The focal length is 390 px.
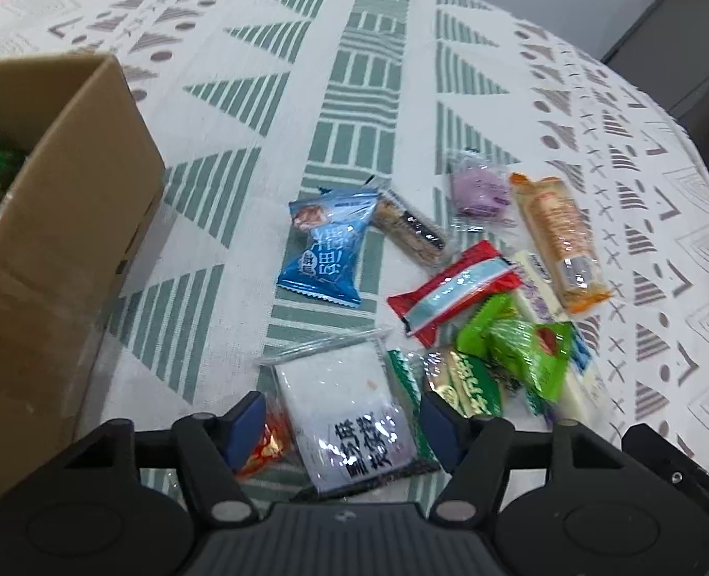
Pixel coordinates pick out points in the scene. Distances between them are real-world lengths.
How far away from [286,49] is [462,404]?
28.3cm

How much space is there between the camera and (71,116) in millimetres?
95

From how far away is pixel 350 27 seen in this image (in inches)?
11.30

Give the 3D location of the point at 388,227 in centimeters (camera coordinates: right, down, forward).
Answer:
(1.9, -3.4, 21.7)

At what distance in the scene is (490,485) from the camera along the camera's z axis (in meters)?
0.063

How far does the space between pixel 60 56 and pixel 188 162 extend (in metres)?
0.113

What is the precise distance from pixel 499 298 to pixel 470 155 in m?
0.108

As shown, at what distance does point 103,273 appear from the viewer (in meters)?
0.145

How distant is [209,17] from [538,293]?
0.342 meters

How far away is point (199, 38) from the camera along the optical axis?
24.9 cm

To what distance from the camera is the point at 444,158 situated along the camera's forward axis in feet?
0.831

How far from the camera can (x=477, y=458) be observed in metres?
0.072

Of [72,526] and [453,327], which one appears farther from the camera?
[453,327]

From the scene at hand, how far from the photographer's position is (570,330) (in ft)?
0.569

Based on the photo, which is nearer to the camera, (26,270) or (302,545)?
(302,545)

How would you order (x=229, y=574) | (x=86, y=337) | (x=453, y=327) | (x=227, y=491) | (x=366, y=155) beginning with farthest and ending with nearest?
(x=366, y=155) → (x=453, y=327) → (x=86, y=337) → (x=227, y=491) → (x=229, y=574)

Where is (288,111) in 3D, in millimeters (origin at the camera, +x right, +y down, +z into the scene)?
(-44, -122, 242)

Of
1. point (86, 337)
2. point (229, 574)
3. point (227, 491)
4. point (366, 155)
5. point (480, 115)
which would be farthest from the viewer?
point (480, 115)

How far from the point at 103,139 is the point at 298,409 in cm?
13.7

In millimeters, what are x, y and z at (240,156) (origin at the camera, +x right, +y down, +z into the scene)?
(-70, -82, 221)

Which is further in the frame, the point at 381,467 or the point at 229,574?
the point at 381,467

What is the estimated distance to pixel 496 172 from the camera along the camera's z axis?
9.39 inches

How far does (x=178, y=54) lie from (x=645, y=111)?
53.2 centimetres
